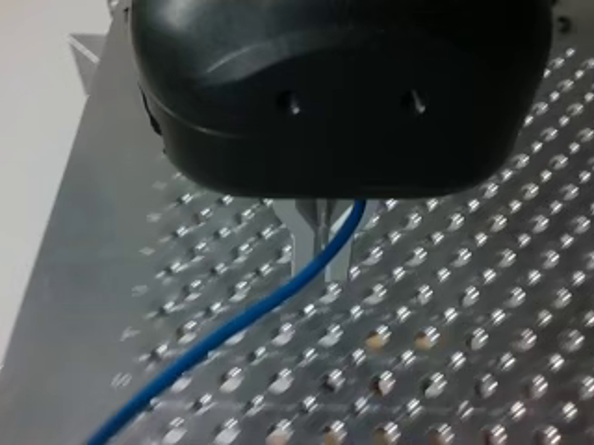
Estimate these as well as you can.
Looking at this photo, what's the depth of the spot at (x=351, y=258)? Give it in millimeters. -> 258 mm
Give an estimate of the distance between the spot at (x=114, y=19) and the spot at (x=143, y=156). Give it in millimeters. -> 124 mm
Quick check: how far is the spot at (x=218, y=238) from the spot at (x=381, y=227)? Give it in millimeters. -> 77 mm
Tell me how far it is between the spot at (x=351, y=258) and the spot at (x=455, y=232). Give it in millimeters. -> 52 mm
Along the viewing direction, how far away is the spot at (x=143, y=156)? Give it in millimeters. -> 291 mm
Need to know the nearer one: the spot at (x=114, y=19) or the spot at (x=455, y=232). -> The spot at (x=455, y=232)
